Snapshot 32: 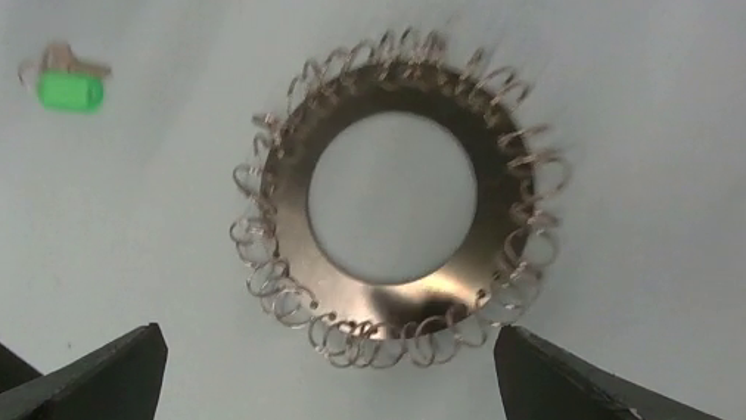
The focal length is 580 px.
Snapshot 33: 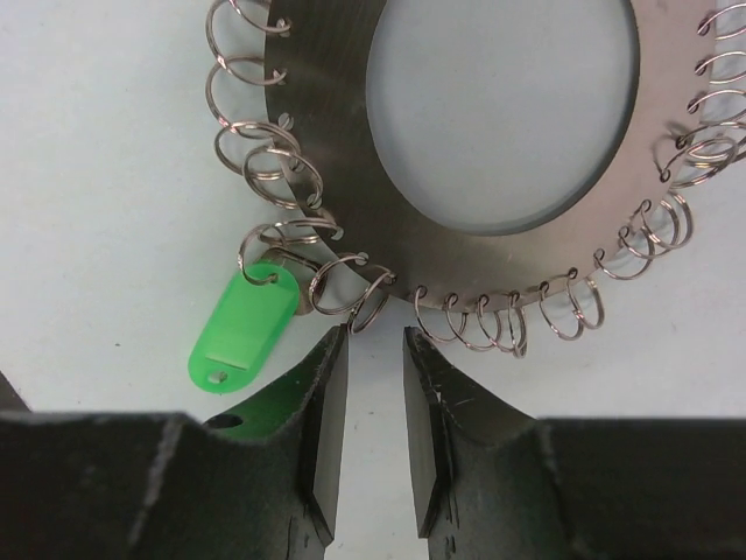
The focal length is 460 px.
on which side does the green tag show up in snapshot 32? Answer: Left
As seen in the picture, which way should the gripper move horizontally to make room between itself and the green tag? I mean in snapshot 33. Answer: Right
